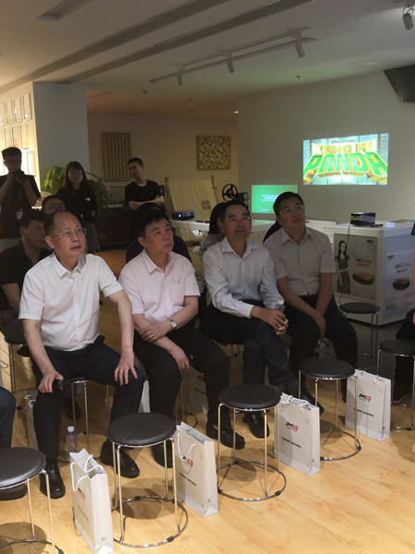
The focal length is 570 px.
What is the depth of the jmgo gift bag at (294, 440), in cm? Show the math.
Edge pixels: (297, 398), (297, 470)
Physical size ≈ 37.0 cm
Apparent size = 470 - 398 = 72 px
Depth = focal length × physical size / apparent size = 570 × 37.0 / 72 = 292.9 cm
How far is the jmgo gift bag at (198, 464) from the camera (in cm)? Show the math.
Edge pixels: (193, 427), (198, 514)
Physical size ≈ 40.1 cm
Apparent size = √((198 - 193)² + (514 - 427)²) = 87 px
Depth = focal length × physical size / apparent size = 570 × 40.1 / 87 = 262.7 cm
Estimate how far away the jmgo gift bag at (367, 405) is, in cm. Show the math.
Edge pixels: (369, 373), (367, 436)
Physical size ≈ 35.7 cm
Apparent size = √((369 - 367)² + (436 - 373)²) = 63 px
Depth = focal length × physical size / apparent size = 570 × 35.7 / 63 = 323.0 cm
